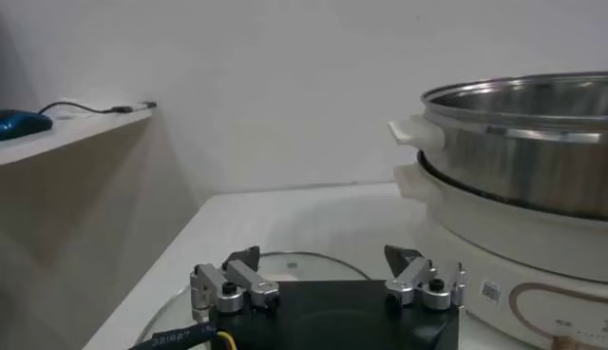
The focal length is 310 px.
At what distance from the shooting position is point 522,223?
252mm

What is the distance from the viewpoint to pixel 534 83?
42.0 cm

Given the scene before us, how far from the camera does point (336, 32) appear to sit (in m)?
0.591

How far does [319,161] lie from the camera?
26.99 inches

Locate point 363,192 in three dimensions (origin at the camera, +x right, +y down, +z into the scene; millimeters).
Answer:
(118, 31, 654)

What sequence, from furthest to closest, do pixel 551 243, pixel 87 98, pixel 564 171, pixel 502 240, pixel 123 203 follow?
pixel 123 203 → pixel 87 98 → pixel 502 240 → pixel 551 243 → pixel 564 171

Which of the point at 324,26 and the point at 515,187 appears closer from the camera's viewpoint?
the point at 515,187

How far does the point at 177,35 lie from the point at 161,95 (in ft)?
0.419

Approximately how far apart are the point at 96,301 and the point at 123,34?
2.401ft

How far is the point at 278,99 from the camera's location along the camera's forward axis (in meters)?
0.645

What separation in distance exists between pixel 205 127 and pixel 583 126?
627 millimetres

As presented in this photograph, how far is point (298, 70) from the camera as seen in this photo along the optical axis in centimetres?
62.2

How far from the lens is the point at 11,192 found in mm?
773

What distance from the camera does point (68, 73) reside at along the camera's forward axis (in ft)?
2.164

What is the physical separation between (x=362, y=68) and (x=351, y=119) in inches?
4.02

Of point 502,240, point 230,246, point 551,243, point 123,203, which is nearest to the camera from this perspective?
point 551,243

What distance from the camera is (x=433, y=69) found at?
1.969 ft

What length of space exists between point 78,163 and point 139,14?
375 mm

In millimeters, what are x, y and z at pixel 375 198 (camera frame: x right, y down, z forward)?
(137, 40, 624)

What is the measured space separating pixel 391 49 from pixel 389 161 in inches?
8.78

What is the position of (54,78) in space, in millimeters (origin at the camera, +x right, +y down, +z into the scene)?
(-545, -214, 666)

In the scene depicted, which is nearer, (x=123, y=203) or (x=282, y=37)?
(x=282, y=37)
